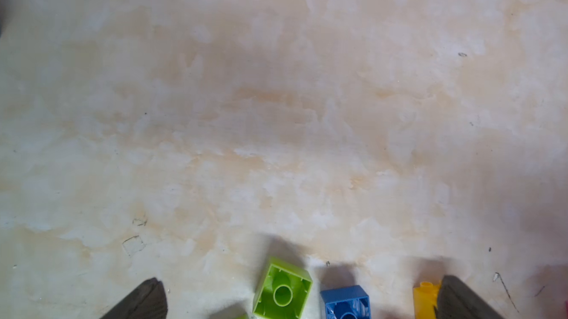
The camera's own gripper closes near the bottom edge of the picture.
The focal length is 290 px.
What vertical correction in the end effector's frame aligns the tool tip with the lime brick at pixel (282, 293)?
Shift 9.3 cm down.
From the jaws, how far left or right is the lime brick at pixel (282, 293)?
About 1.0 cm to the left, I think.
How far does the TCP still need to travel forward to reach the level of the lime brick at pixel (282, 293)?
Close to 6.8 cm.
